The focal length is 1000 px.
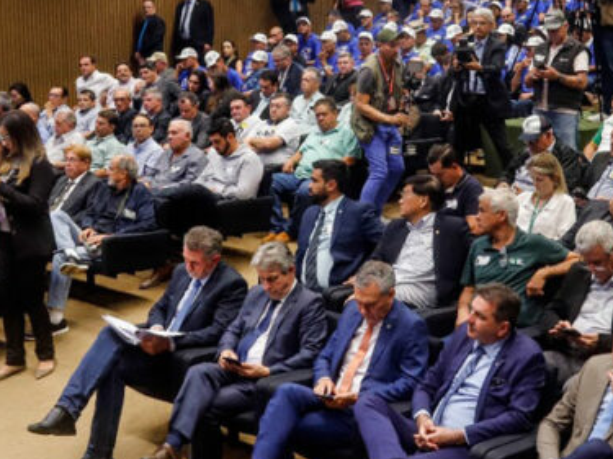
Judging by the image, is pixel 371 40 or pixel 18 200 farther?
pixel 371 40

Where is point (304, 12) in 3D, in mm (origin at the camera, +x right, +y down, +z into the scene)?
(-11, -3153, 14392)

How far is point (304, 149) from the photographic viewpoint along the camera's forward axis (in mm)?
7461

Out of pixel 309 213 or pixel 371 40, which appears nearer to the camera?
pixel 309 213

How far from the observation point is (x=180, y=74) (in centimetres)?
1091

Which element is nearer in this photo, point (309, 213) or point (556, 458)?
point (556, 458)

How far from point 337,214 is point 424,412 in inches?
73.7

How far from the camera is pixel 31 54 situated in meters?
12.2

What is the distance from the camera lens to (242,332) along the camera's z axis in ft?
14.7

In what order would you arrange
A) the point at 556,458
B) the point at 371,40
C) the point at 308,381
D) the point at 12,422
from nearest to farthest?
the point at 556,458 < the point at 308,381 < the point at 12,422 < the point at 371,40

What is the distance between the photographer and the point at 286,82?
9811 mm

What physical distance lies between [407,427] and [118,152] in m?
5.07

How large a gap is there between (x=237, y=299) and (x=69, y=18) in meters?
8.65

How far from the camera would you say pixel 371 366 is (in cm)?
392

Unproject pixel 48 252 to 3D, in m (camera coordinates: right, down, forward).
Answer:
(-1.37, 0.11, 5.64)

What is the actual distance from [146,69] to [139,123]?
3249 millimetres

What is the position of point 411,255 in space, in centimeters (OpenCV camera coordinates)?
(53, 13, 496)

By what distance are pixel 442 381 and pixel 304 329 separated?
28.3 inches

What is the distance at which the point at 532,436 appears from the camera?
340 centimetres

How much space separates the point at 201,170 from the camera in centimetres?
747

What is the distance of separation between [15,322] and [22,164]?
87 centimetres

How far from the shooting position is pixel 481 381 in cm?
365

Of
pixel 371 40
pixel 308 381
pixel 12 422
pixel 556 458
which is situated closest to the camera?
pixel 556 458
